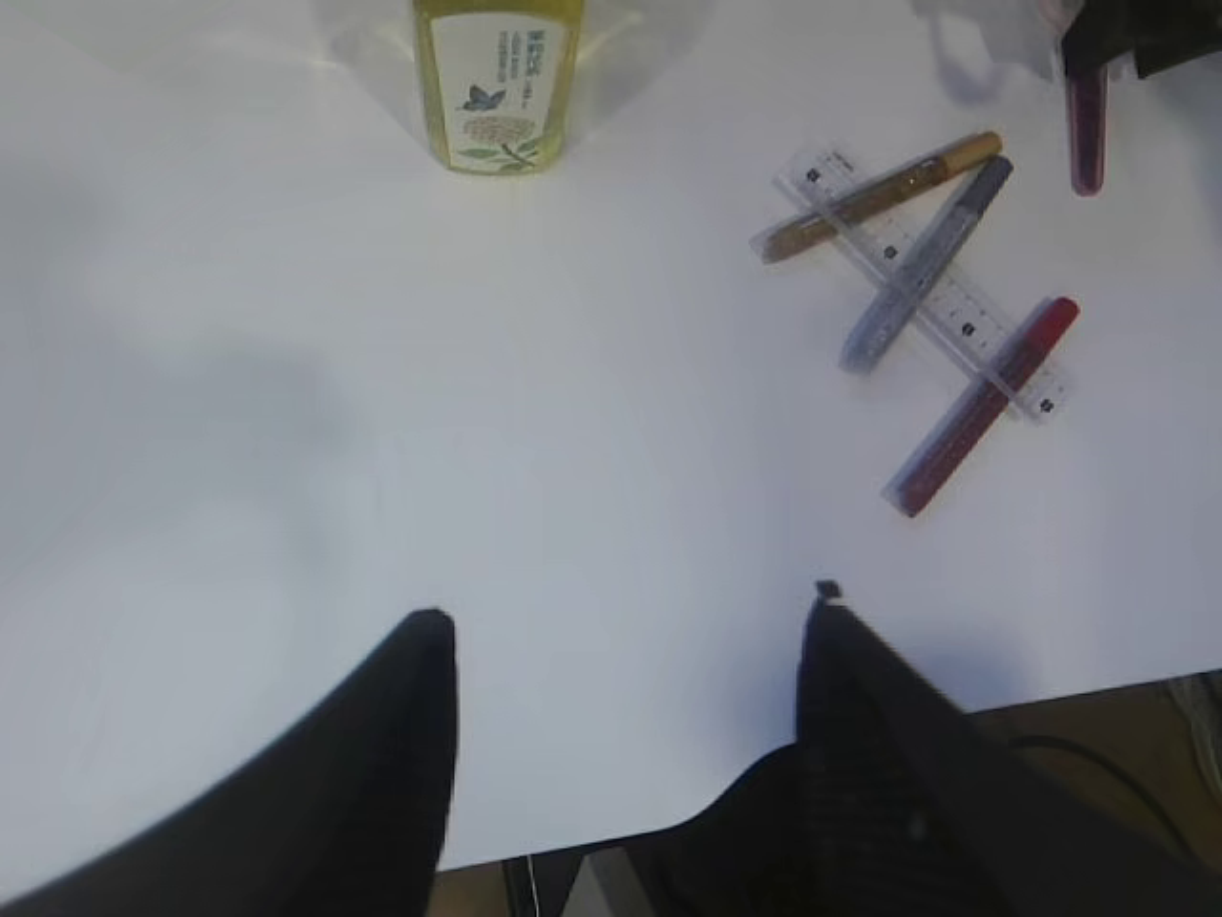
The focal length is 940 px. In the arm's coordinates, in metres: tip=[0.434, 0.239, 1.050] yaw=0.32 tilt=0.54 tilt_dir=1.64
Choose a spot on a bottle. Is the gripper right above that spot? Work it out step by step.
Bottle: pixel (501, 77)
Where the gripper would land: (520, 601)
Gap right in the picture ≈ -0.016 m
Gap up in the picture ≈ 0.187 m
Picture right, in the arm's axes = (cos(yaw), sin(yaw)) = (cos(0.32), sin(0.32)) = (0.949, 0.315)
Picture up, in the arm's axes = (-sin(yaw), cos(yaw)) = (-0.315, 0.949)
Move = gap right × picture right + gap up × picture up = -0.016 × (0.949, 0.315) + 0.187 × (-0.315, 0.949) = (-0.074, 0.172) m
Target = tip + move = (0.434, 0.239) + (-0.074, 0.172) = (0.360, 0.411) m
Distance to move = √((-0.074)² + 0.172²) = 0.187 m
Lined up (within 0.02 m)? 0.187 ≥ 0.02, so no
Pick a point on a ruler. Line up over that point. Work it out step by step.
Ruler: pixel (944, 291)
Where the gripper would land: (520, 601)
Gap right in the picture ≈ 0.197 m
Gap up in the picture ≈ 0.146 m
Picture right, in the arm's axes = (cos(yaw), sin(yaw)) = (cos(0.32), sin(0.32)) = (0.949, 0.315)
Picture up, in the arm's axes = (-sin(yaw), cos(yaw)) = (-0.315, 0.949)
Move = gap right × picture right + gap up × picture up = 0.197 × (0.949, 0.315) + 0.146 × (-0.315, 0.949) = (0.141, 0.201) m
Target = tip + move = (0.434, 0.239) + (0.141, 0.201) = (0.575, 0.440) m
Distance to move = √(0.141² + 0.201²) = 0.246 m
Lined up before moving (within 0.02 m)? 0.246 ≥ 0.02, so no
